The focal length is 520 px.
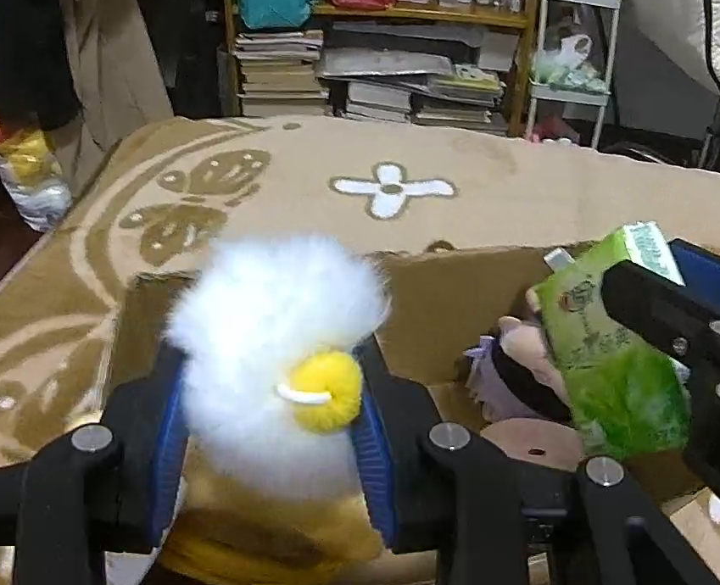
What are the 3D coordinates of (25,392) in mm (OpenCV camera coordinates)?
(-218, 76, 295)

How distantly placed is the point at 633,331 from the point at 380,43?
44.36 inches

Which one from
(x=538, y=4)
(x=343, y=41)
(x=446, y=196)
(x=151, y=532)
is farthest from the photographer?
(x=343, y=41)

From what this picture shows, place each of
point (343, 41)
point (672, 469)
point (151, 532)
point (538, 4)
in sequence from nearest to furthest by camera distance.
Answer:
1. point (151, 532)
2. point (672, 469)
3. point (538, 4)
4. point (343, 41)

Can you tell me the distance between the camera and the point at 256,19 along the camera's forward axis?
98.8cm

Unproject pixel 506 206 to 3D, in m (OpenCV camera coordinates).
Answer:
(0.138, -0.075, 0.470)

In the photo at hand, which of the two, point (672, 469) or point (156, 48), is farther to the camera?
point (156, 48)

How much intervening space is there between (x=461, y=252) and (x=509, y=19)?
1.008m

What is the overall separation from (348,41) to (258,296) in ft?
3.793

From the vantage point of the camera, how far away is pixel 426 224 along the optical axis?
1.442 ft

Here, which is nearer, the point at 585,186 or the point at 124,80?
the point at 585,186

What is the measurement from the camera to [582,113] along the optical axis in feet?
4.100

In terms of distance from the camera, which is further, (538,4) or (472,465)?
(538,4)

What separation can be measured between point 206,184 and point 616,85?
4.287 ft

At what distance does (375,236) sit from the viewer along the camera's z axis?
1.394 ft

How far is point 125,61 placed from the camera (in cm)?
95.9

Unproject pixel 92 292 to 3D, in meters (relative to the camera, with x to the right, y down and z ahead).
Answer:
(-0.208, 0.005, 0.374)

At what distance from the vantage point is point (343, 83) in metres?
1.154

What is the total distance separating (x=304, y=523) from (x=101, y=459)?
0.093 metres

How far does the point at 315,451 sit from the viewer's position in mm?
96

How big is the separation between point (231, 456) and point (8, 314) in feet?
1.171

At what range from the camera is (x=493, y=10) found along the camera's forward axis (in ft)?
3.458

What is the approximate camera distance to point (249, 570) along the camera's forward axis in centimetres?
13.7
